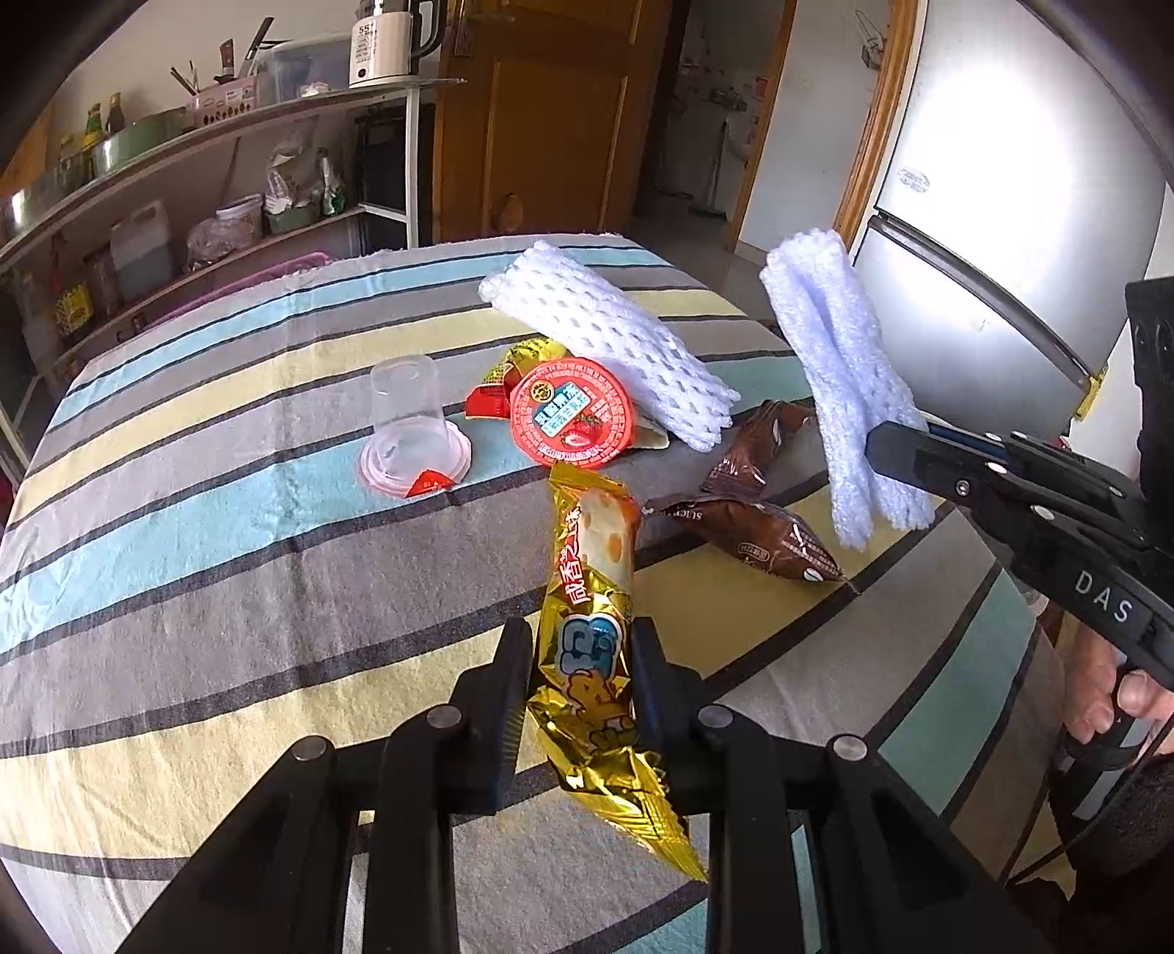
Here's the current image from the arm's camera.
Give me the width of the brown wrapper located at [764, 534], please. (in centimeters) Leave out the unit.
2.3
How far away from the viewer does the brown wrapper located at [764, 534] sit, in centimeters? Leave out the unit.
15.3
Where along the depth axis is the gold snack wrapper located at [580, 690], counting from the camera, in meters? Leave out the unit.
0.104
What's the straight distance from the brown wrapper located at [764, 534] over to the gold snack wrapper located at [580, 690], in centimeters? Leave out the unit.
9.0
